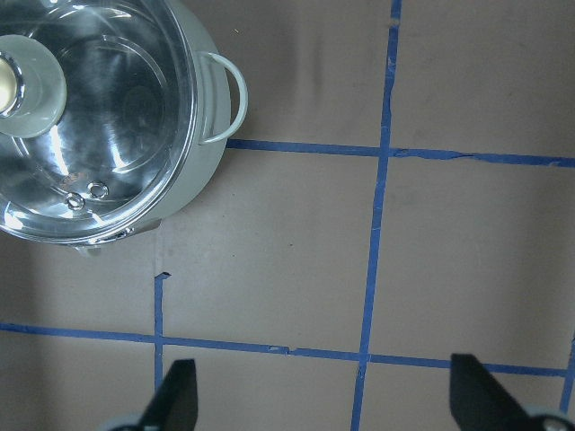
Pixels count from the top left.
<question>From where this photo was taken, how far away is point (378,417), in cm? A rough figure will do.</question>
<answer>50</answer>
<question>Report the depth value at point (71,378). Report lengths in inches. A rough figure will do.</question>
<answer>20</answer>
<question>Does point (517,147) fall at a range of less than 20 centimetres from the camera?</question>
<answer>No</answer>
